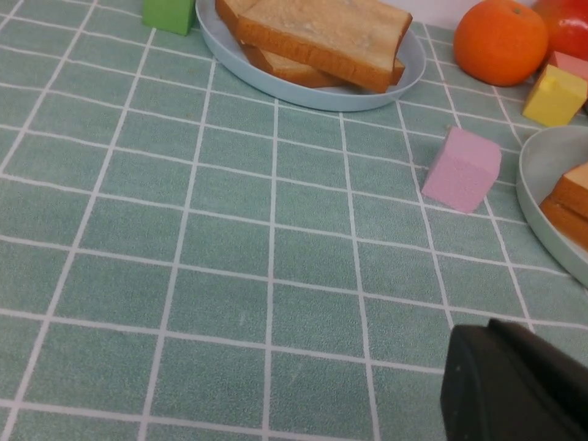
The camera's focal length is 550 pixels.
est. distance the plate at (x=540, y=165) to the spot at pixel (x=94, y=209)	30.9 cm
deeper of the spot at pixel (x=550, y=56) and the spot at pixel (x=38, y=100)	the spot at pixel (x=550, y=56)
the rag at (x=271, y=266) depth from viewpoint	rag not visible
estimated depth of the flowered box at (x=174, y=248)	flowered box not visible
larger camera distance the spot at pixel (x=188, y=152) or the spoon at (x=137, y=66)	not visible
